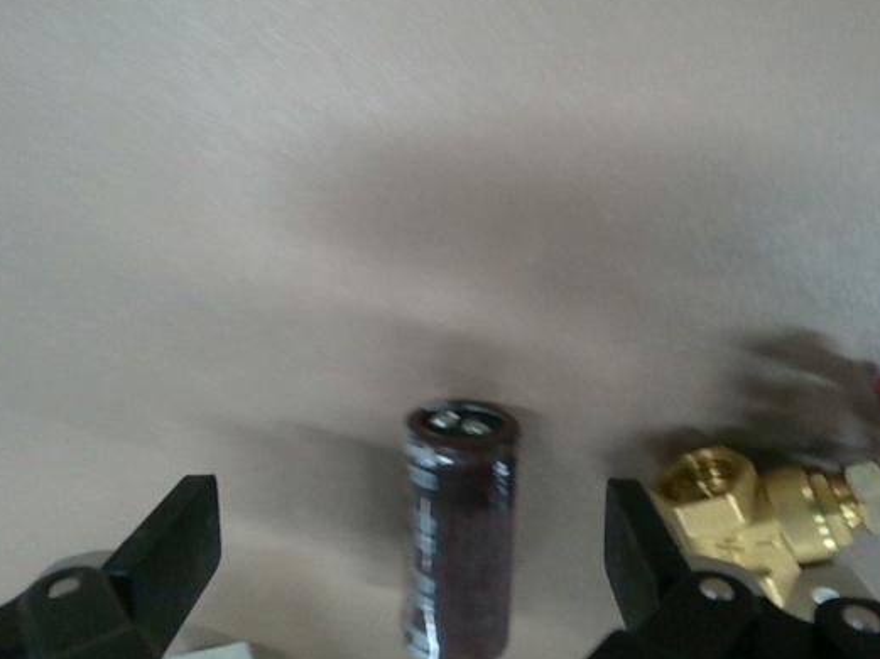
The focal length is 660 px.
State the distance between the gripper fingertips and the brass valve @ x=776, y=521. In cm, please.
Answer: 8.8 cm.
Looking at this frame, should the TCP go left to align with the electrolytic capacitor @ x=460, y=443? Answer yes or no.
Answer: No.
